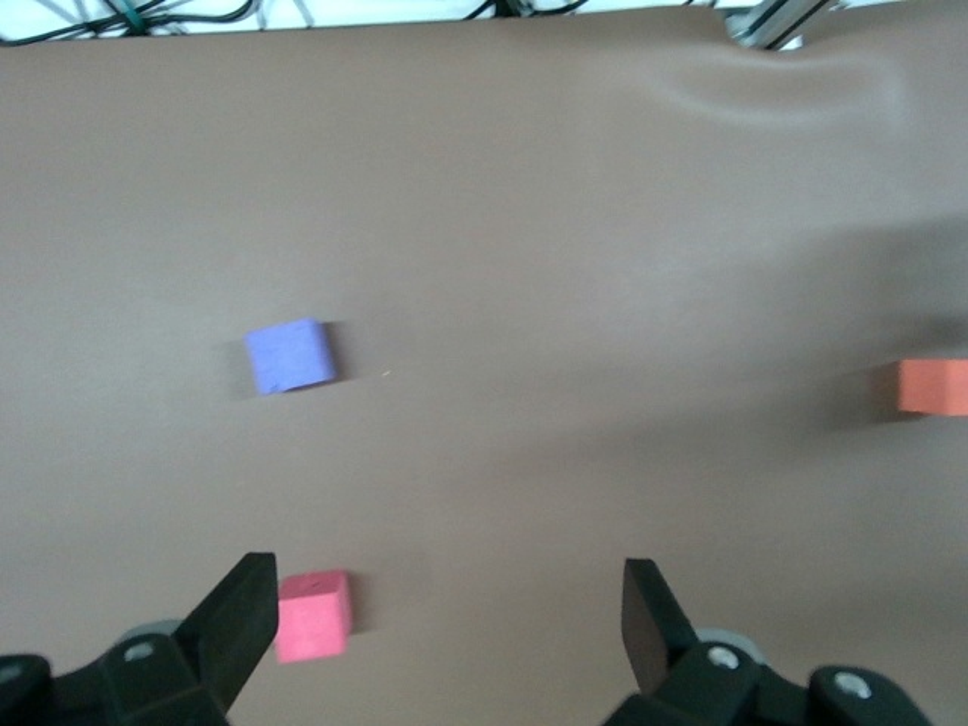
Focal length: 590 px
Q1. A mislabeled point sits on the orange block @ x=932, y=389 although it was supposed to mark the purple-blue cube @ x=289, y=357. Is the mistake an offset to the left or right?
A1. Right

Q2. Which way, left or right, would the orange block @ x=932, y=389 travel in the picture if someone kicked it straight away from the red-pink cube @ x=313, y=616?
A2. Right

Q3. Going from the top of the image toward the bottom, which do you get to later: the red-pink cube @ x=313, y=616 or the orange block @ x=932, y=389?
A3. The red-pink cube

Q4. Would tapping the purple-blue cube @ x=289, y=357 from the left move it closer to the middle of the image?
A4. Yes

